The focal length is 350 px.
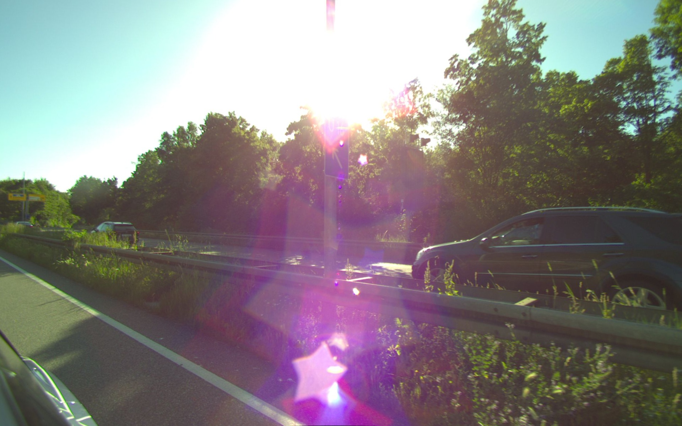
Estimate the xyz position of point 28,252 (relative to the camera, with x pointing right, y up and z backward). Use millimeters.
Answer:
(-12240, -1592, -14099)

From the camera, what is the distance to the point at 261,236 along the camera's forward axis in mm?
23311

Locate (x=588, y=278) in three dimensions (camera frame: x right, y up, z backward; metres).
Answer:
(3.70, -0.94, -5.19)

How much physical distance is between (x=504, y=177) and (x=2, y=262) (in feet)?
64.6

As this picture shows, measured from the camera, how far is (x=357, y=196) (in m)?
21.9

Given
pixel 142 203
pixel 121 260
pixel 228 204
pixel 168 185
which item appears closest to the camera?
pixel 121 260

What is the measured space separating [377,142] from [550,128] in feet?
67.7

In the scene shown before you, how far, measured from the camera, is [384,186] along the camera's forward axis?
45.5 m

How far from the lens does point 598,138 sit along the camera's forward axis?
26.1 metres

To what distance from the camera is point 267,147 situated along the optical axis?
35980mm

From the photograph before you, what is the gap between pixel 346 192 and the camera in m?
23.3

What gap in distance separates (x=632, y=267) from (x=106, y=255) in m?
11.5

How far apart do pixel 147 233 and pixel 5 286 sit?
42.5ft

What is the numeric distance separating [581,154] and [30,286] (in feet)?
75.8

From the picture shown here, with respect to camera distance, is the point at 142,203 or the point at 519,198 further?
the point at 142,203

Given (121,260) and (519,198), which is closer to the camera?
(121,260)

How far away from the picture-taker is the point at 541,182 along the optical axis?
618 inches

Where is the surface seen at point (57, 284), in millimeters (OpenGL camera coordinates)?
(-6475, -1647, -8234)

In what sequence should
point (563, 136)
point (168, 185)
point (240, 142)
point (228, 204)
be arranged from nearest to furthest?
1. point (563, 136)
2. point (240, 142)
3. point (228, 204)
4. point (168, 185)

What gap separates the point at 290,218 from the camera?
25310 mm

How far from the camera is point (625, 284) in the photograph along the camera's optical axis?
4.90 metres

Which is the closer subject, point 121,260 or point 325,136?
point 325,136

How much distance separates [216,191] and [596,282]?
108 feet
